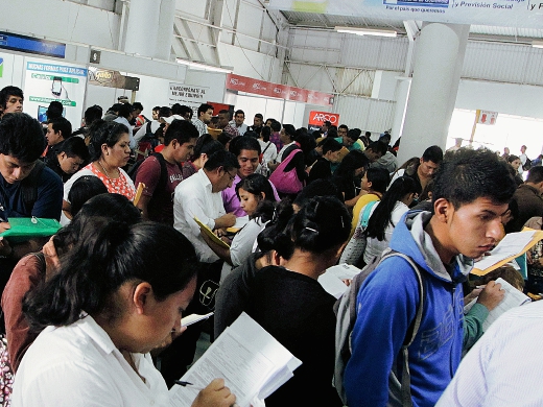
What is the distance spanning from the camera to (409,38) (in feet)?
75.1

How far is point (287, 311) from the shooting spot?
198 centimetres

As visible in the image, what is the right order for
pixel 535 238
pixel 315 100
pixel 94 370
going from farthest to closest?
1. pixel 315 100
2. pixel 535 238
3. pixel 94 370

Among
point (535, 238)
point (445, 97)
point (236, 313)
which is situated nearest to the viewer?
point (236, 313)

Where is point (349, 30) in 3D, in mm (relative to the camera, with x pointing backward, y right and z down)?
(-24369, 2537, -5961)

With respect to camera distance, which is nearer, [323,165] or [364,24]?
[323,165]

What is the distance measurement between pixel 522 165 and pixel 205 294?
13265 mm

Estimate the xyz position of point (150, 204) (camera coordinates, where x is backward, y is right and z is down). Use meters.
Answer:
(-4.26, -0.79, 0.00)

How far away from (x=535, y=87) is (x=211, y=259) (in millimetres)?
21663

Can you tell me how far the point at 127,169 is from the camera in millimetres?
6160

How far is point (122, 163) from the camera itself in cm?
384

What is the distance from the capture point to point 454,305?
202 centimetres

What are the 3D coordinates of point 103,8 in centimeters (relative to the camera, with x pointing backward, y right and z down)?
(-1696, -435, -502)

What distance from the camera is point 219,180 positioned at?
13.3 feet

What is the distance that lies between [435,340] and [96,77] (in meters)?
10.1

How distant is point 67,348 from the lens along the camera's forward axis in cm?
110

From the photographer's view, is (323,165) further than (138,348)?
Yes

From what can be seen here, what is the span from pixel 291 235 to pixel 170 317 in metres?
0.83

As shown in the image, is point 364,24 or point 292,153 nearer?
point 292,153

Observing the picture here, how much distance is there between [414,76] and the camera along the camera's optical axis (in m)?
10.1

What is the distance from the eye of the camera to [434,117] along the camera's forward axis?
9910 millimetres

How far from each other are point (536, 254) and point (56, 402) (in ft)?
15.0

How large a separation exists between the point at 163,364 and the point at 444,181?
7.02 ft
